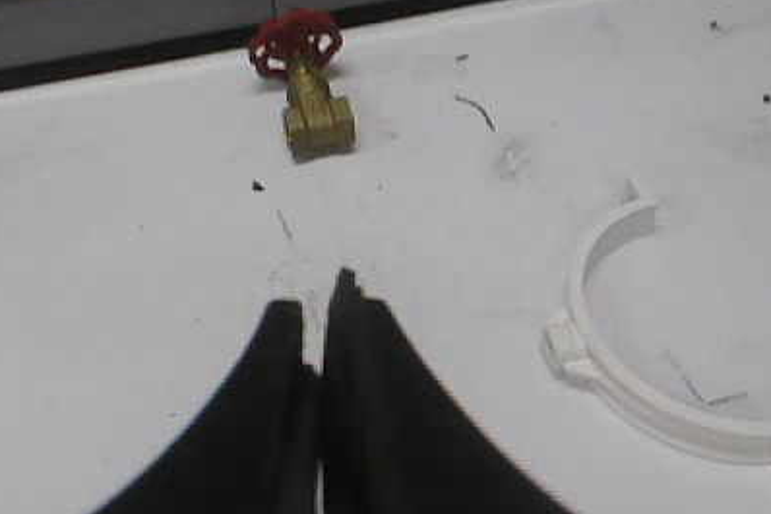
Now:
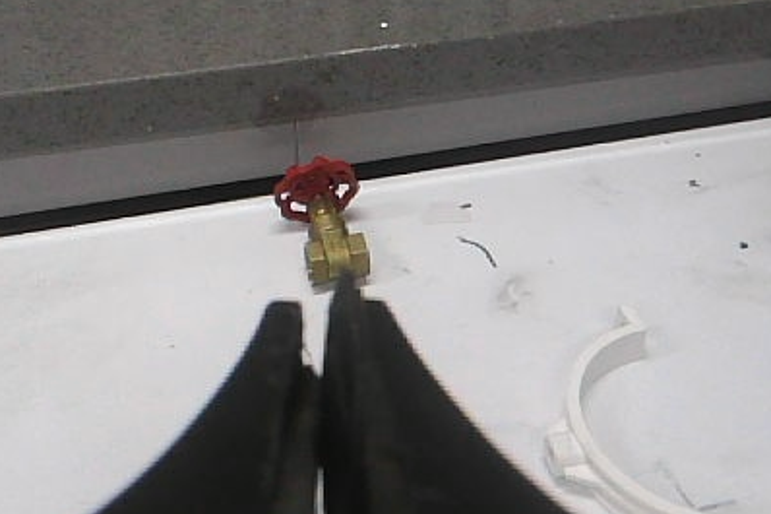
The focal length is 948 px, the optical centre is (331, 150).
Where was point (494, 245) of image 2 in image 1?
[493, 104]
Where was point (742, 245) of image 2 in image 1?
[766, 98]
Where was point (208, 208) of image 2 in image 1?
[174, 65]
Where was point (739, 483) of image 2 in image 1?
[752, 375]
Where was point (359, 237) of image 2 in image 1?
[343, 101]
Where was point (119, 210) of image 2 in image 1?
[77, 68]
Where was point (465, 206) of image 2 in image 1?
[461, 58]
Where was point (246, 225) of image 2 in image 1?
[218, 85]
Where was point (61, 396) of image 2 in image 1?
[20, 285]
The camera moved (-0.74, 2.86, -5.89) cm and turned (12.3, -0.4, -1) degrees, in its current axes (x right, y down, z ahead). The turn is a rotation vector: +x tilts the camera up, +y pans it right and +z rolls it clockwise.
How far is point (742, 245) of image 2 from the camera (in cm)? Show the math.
Same point in image 1: (766, 98)
Lens distortion: small
With the camera's turn undone = (766, 98) rotated by (-12.3, 0.4, 1) degrees = (779, 311)
Shift in y = 311 − 245 = 66 px
Pixels from centre = 311 − 150 = 161 px
Depth = (focal length × move down − pixels from centre × move ahead) / shift = (948 × 2.86 − 161 × (-5.89)) / 66 = (2711.28 − (-948.29)) / 66 = 3659.57 / 66 = 55.4 cm
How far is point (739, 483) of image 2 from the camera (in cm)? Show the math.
Same point in image 1: (752, 375)
Lens distortion: small
With the camera's turn undone = (752, 375) rotated by (-12.3, 0.4, 1) degrees = (788, 615)
Shift in y = 615 − 483 = 132 px
Pixels from centre = 615 − 150 = 465 px
Depth = (focal length × move down − pixels from centre × move ahead) / shift = (948 × 2.86 − 465 × (-5.89)) / 132 = (2711.28 − (-2738.85)) / 132 = 5450.13 / 132 = 41.3 cm
